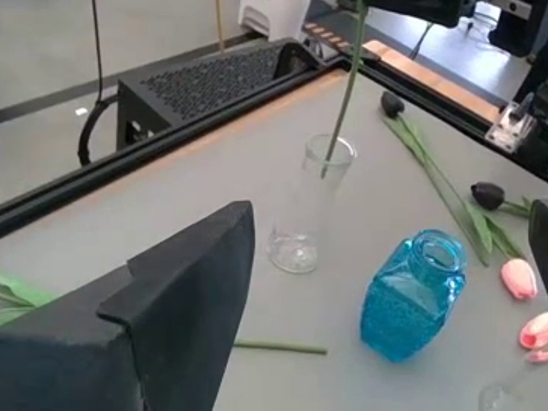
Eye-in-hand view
Prompt: In a left-right flipped copy of this picture, which side would the blue vase be on relative to the green leaf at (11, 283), right or left?
Response: left

Prompt: Suppose a gust pushed the blue vase leftward in the camera's view. Would that bring it nearer to the green leaf side to side?
Response: yes

